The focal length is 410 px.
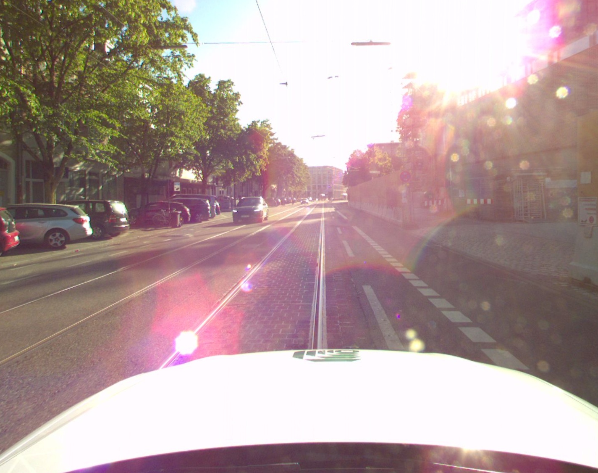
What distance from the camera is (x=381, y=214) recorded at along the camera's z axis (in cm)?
2946

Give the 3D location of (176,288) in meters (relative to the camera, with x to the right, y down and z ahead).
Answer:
(-2.01, 0.82, 6.98)

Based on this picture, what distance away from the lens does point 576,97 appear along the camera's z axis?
101ft

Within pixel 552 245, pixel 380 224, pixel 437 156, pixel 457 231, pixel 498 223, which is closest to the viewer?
pixel 552 245

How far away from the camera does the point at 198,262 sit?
9788mm

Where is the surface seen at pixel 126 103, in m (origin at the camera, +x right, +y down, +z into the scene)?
(-7.61, -5.85, 18.03)

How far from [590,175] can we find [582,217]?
77 cm

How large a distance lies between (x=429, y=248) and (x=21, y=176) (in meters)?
19.9

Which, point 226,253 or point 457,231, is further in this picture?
point 457,231

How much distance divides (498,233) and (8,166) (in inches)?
883

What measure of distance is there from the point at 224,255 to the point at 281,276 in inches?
139

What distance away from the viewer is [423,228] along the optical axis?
1991cm

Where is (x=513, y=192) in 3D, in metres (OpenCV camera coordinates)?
(10.99, -2.23, 20.10)

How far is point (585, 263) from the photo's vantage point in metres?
6.96

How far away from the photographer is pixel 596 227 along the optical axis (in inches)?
269

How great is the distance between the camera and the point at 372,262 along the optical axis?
932 cm

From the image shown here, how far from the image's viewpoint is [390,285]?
695cm

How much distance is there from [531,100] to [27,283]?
136 feet

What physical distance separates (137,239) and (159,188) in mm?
23610

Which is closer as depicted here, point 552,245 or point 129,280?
point 129,280

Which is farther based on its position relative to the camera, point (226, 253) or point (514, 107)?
point (514, 107)

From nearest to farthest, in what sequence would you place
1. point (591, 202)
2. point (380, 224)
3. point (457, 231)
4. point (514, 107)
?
point (591, 202) < point (457, 231) < point (380, 224) < point (514, 107)

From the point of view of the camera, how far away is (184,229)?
22041 mm
